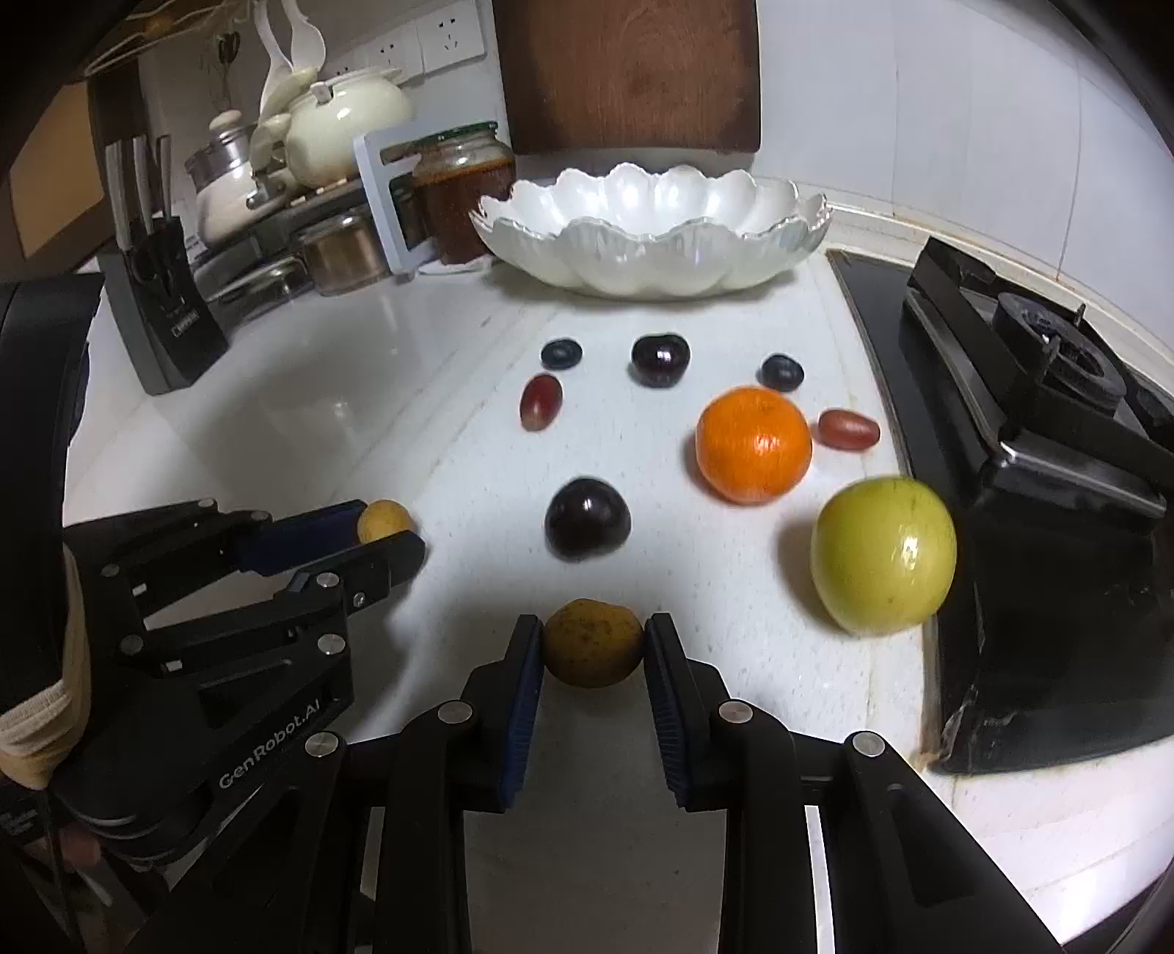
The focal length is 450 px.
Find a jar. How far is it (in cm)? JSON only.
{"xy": [461, 184], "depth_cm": 32.2}
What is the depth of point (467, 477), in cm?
19.3
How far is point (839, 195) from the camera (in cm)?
34.7
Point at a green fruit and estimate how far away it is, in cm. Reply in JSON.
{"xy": [885, 555], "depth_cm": 10.1}
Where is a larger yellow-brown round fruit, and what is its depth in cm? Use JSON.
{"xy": [593, 652], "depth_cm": 10.6}
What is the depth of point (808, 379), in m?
0.22
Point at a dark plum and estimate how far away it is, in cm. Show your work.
Pixel: (587, 517)
Opposite edges: (544, 527), (627, 507)
Size in pixels = sqrt((627 - 544)^2 + (527 - 507)^2) = 85 px
Actual size: about 2.9 cm
Depth = focal length * actual size / size in pixels = 450 * 2.9 / 85 = 15.4 cm
